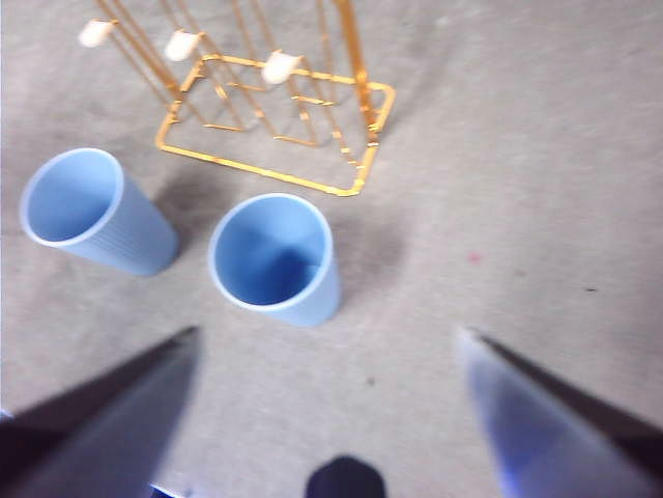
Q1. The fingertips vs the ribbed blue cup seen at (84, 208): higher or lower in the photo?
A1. lower

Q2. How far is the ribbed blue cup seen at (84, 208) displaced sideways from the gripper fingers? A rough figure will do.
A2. left: 9 inches

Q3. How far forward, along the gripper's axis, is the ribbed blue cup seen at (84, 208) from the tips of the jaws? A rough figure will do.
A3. 11 inches

